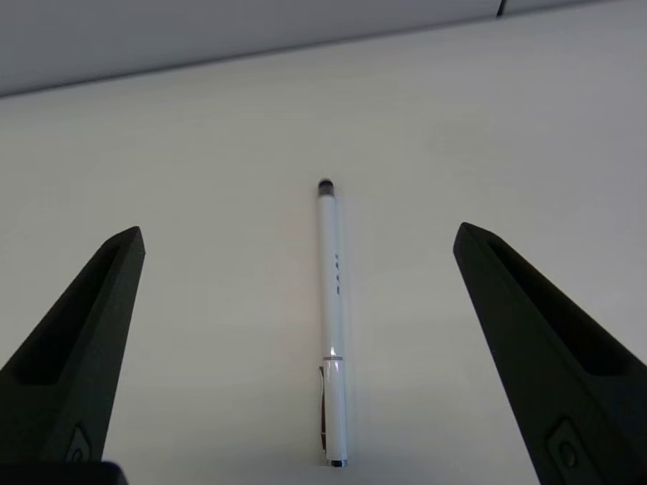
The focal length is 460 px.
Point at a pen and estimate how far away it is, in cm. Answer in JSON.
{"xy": [332, 325], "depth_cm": 22.7}
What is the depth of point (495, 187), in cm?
23.1
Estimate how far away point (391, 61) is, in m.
0.264
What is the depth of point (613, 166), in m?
0.222
